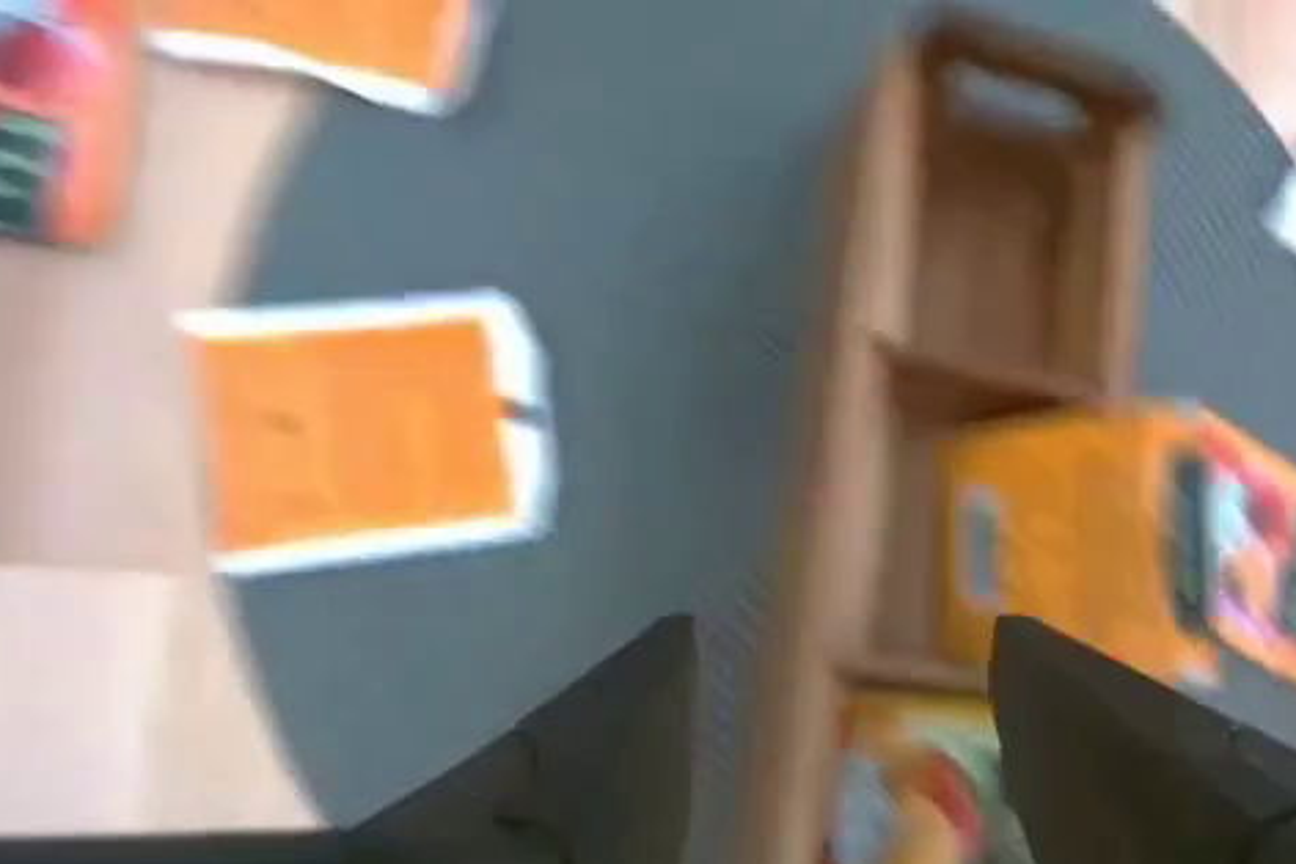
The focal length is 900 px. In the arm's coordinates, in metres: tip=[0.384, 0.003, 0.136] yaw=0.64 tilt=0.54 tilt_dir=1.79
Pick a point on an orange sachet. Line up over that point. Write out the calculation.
Orange sachet: pixel (1068, 537)
Going straight down, the gripper lands at: (684, 633)
Offset right in the image ≈ 0.092 m
Offset up in the image ≈ 0.025 m
Image right, in the arm's axes = (cos(yaw), sin(yaw)) = (cos(0.64), sin(0.64)) = (0.802, 0.597)
Image up, in the arm's axes = (-sin(yaw), cos(yaw)) = (-0.597, 0.802)
Move = offset right × image right + offset up × image up = 0.092 × (0.802, 0.597) + 0.025 × (-0.597, 0.802) = (0.059, 0.075) m
Target = tip + move = (0.384, 0.003) + (0.059, 0.075) = (0.443, 0.078) m
Length of the move = √(0.059² + 0.075²) = 0.095 m
Lined up to begin with (within 0.02 m)? 0.095 ≥ 0.02, so no
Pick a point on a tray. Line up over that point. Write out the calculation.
Tray: pixel (958, 414)
Going straight down, the gripper lands at: (684, 633)
Offset right in the image ≈ 0.075 m
Offset up in the image ≈ 0.062 m
Image right, in the arm's axes = (cos(yaw), sin(yaw)) = (cos(0.64), sin(0.64)) = (0.802, 0.597)
Image up, in the arm's axes = (-sin(yaw), cos(yaw)) = (-0.597, 0.802)
Move = offset right × image right + offset up × image up = 0.075 × (0.802, 0.597) + 0.062 × (-0.597, 0.802) = (0.023, 0.094) m
Target = tip + move = (0.384, 0.003) + (0.023, 0.094) = (0.407, 0.097) m
Length of the move = √(0.023² + 0.094²) = 0.097 m
Lined up to begin with (within 0.02 m)? 0.097 ≥ 0.02, so no
